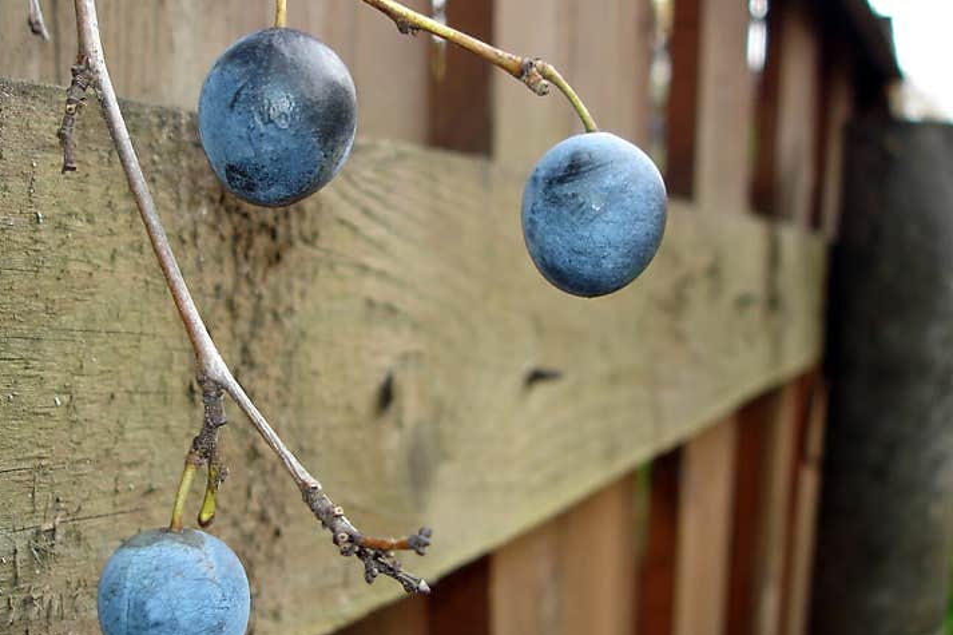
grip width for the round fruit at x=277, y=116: 13 millimetres
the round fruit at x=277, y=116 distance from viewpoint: 126 millimetres
